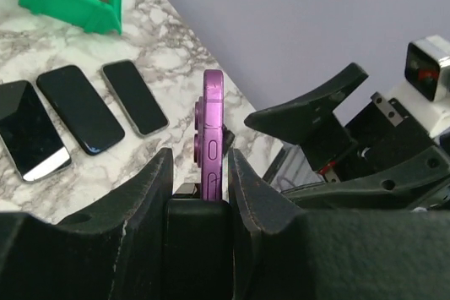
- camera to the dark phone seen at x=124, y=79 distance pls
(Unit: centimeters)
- In this image, the depth of the dark phone seen at x=124, y=79 is roughly 60.2 cm.
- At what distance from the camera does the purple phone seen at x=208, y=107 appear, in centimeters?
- Relative to the camera, the purple phone seen at x=208, y=107 sits at a depth of 12.6 cm.
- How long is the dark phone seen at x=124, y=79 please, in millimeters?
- In the real world, the longest dimension of the dark phone seen at x=124, y=79 is about 147 mm.
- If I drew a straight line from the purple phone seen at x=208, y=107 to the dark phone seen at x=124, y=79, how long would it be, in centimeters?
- The direct distance between the purple phone seen at x=208, y=107 and the dark phone seen at x=124, y=79 works out to 50.7 cm.
